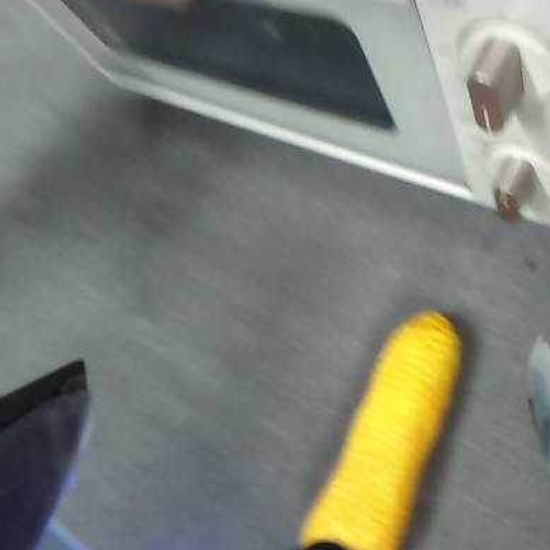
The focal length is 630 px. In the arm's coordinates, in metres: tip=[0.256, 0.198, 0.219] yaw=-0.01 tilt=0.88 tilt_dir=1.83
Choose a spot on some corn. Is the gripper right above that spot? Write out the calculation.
Corn: at (397, 435)
Going straight down, the gripper lands at: (437, 494)
Gap right in the image: about -0.014 m
Gap up in the image: about 0.025 m
Image right, in the arm's axes = (cos(yaw), sin(yaw)) = (cos(-0.01), sin(-0.01)) = (1.000, -0.010)
Image up, in the arm's axes = (-sin(yaw), cos(yaw)) = (0.010, 1.000)
Move = gap right * image right + gap up * image up = -0.014 * (1.000, -0.010) + 0.025 * (0.010, 1.000) = (-0.014, 0.025) m
New position = tip + move = (0.256, 0.198) + (-0.014, 0.025) = (0.242, 0.223) m
Length of the move = sqrt((-0.014)^2 + 0.025^2) = 0.029 m
Lined up (within 0.02 m)? 0.029 >= 0.02, so no
